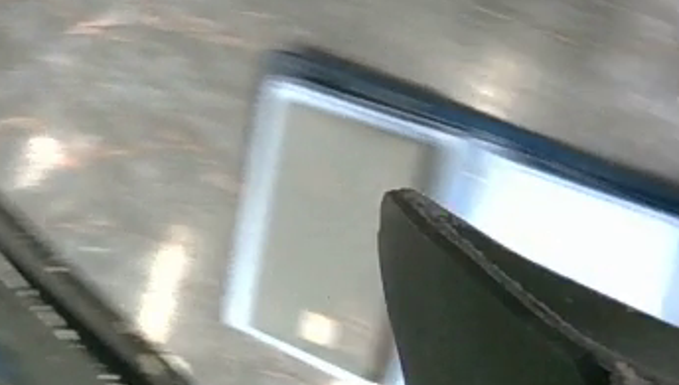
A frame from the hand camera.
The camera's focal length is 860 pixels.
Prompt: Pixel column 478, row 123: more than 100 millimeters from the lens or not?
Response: yes

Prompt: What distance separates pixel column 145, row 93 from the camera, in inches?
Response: 13.3 inches

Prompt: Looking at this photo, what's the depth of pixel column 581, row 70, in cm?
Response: 24.0 centimeters

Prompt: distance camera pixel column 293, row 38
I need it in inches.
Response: 11.5 inches

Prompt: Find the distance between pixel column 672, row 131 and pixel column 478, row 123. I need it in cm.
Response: 5.0 centimeters

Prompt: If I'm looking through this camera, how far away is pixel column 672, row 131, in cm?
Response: 23.2 centimeters

